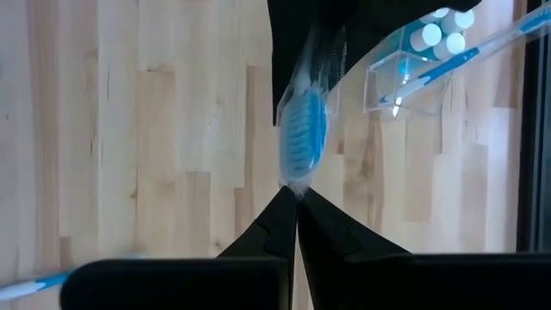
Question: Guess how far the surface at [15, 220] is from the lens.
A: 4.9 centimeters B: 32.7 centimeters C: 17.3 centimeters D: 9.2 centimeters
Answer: B

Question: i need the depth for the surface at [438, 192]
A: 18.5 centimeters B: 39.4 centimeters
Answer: B

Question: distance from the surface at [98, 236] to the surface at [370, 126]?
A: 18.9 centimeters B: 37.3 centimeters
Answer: B

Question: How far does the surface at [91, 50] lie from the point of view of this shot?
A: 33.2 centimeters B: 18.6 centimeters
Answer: A

